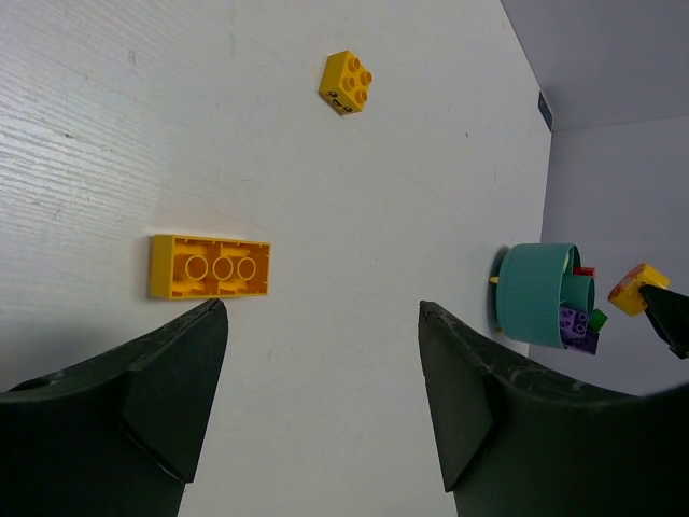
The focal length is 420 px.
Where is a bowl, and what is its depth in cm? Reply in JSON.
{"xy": [528, 302], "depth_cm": 55.7}
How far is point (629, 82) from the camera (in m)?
0.70
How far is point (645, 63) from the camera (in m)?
0.65
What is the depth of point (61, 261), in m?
0.19
